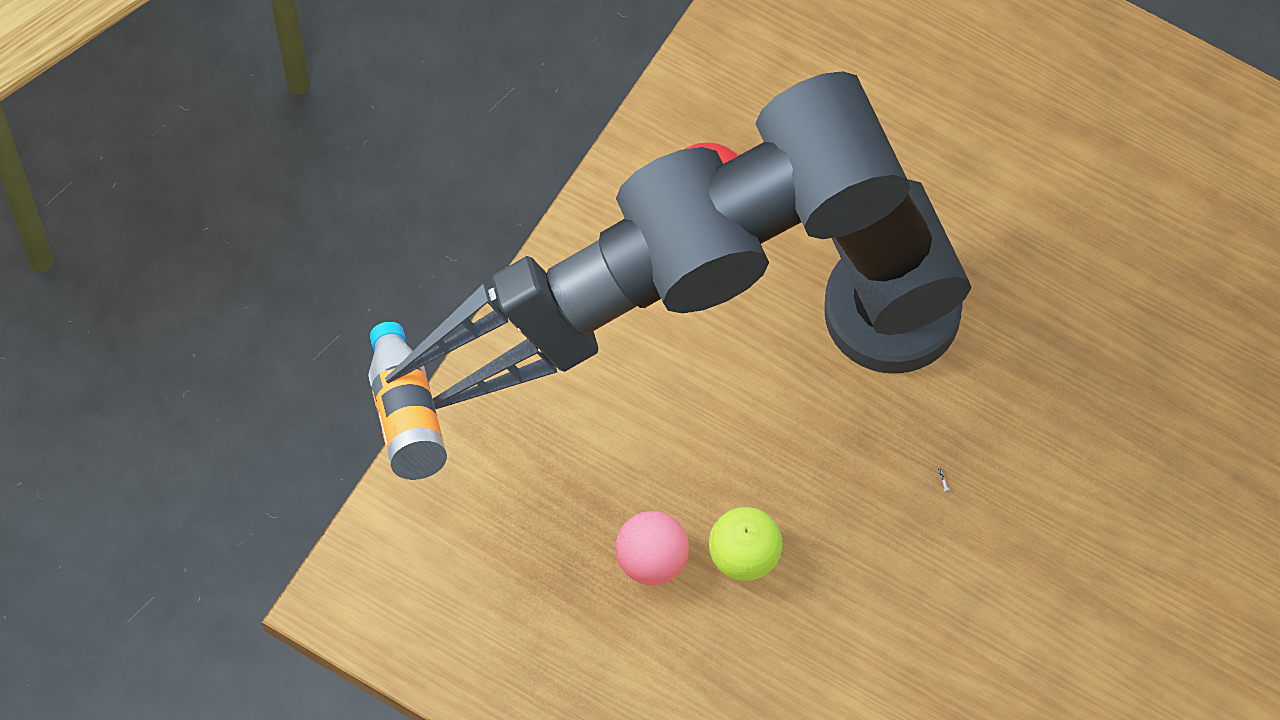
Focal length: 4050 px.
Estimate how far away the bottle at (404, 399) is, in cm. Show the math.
Physical span ≈ 4.8 cm
Edges: (376, 407), (430, 393)
Span in the image = √((430 - 376)² + (407 - 393)²) = 56 px
Distance from the camera = focal length × physical span / span in the image = 4050 × 4.8 / 56 = 347.1 cm
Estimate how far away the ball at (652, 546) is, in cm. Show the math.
Physical span ≈ 6.5 cm
Edges: (652, 511), (652, 584)
Span in the image = 584 - 511 = 73 px
Distance from the camera = focal length × physical span / span in the image = 4050 × 6.5 / 73 = 360.6 cm
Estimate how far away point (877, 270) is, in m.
3.587
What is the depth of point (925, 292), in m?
3.622
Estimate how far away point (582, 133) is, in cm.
487.9
